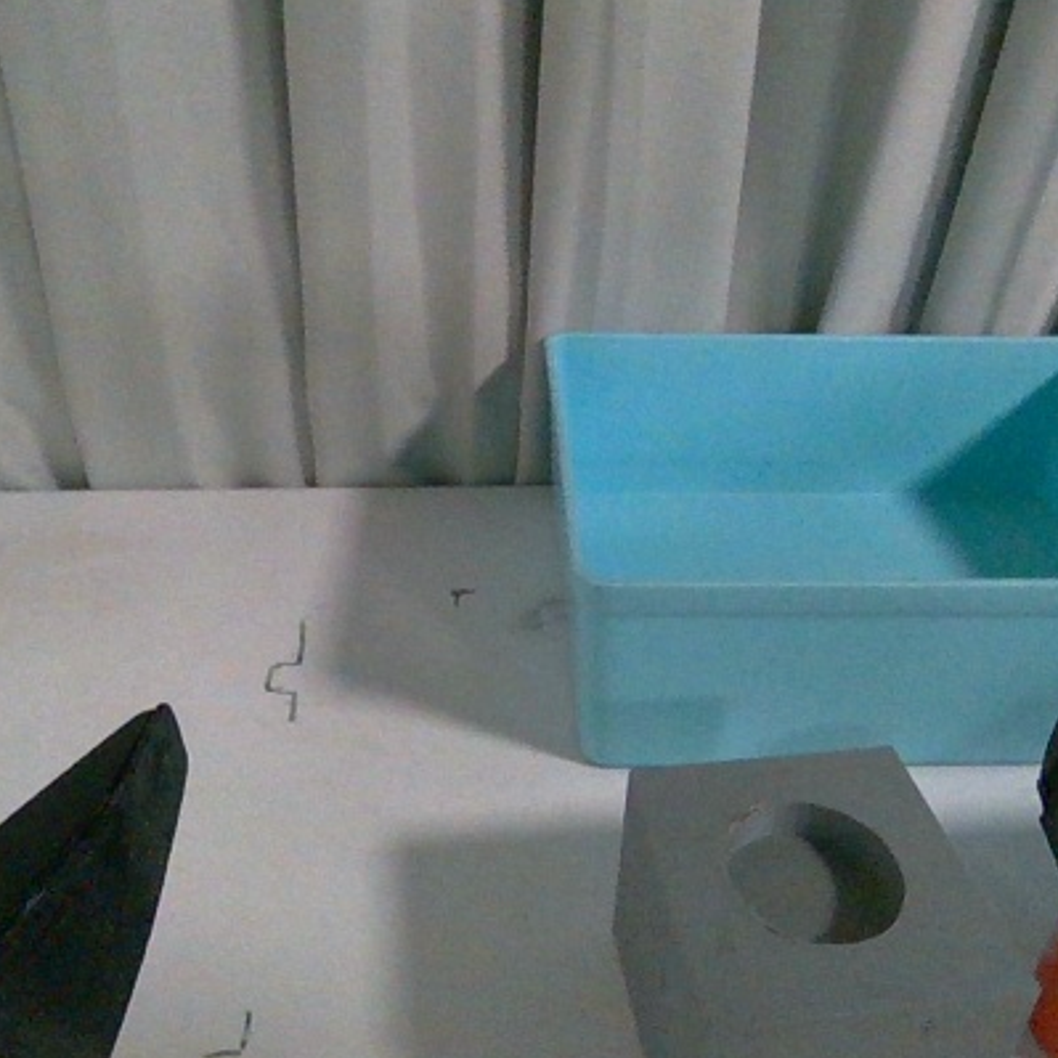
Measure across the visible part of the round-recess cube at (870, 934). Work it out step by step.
Physical size ≈ 12.3 cm
Edge pixels: (616, 934), (1011, 934)
Size in the image = 1011 − 616 = 395 px
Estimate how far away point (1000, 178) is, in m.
0.546
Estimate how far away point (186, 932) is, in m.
0.376
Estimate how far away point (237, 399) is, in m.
0.604
